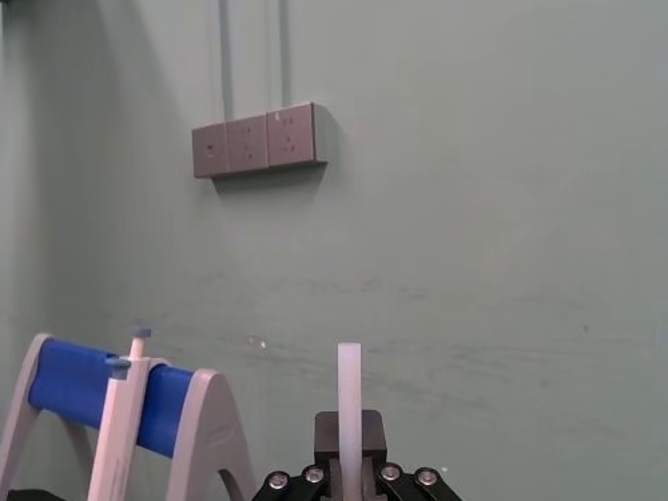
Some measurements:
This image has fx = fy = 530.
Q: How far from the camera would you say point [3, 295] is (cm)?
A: Somewhere near 138.6 cm.
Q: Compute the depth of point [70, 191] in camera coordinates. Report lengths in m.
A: Its depth is about 1.186 m.
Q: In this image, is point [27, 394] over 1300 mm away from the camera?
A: no
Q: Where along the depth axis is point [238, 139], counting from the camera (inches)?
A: Its depth is about 33.2 in.
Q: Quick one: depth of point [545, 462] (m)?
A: 0.637 m or so.
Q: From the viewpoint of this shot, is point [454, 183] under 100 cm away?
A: yes
